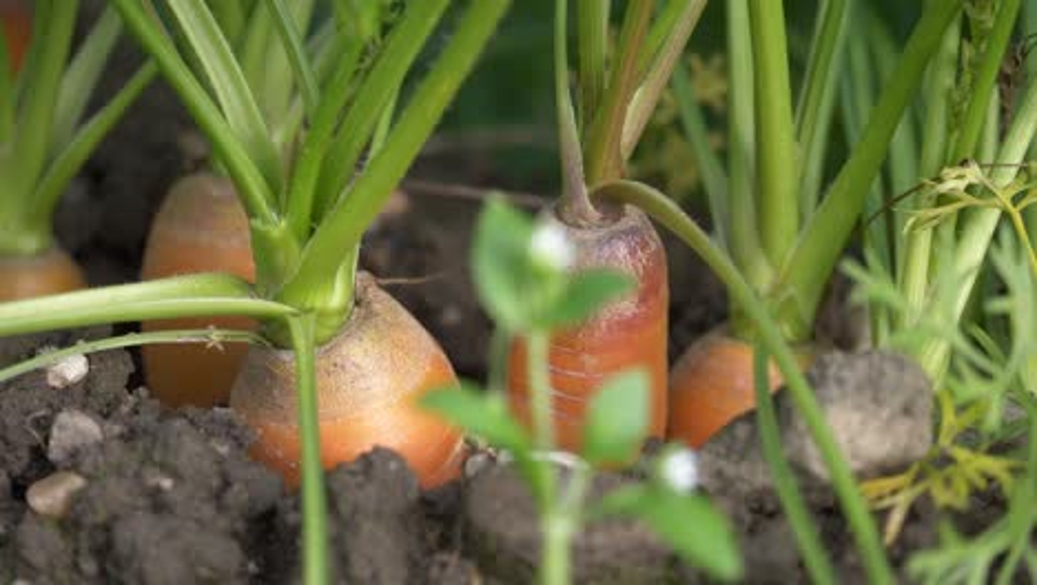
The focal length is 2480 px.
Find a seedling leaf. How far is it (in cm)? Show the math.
Pixel: (501, 262)
Edge pixels: (497, 200), (506, 329)
Size in the image = sqrt((506 - 497)**2 + (329 - 200)**2) = 129 px
True size ~ 1.9 cm
Distance from the camera = focal length * true size / size in the image = 2480 * 1.9 / 129 = 36.5 cm
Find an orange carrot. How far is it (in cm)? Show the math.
Pixel: (608, 329)
Edge pixels: (563, 448), (645, 218)
Size in the image = sqrt((645 - 563)**2 + (448 - 218)**2) = 244 px
True size ~ 5.2 cm
Distance from the camera = focal length * true size / size in the image = 2480 * 5.2 / 244 = 52.9 cm
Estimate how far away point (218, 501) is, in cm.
47.1
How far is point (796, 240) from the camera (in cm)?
54.4
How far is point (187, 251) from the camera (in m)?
0.57
